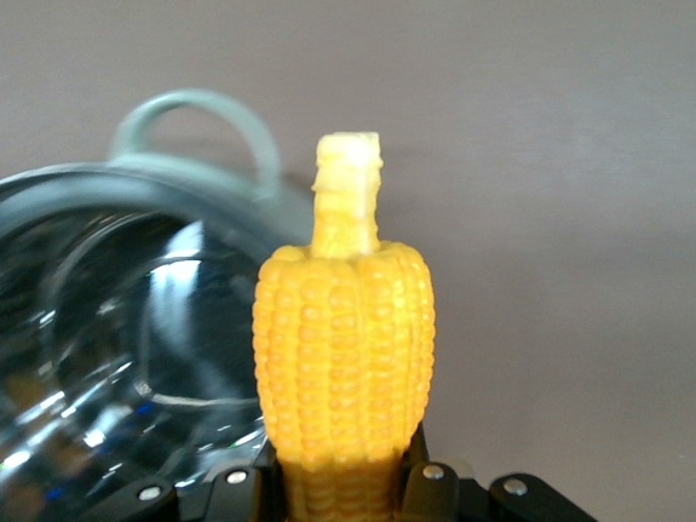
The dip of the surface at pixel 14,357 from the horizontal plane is 52 degrees.
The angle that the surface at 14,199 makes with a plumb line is 49 degrees.
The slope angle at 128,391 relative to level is 29 degrees.
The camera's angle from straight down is 12 degrees.
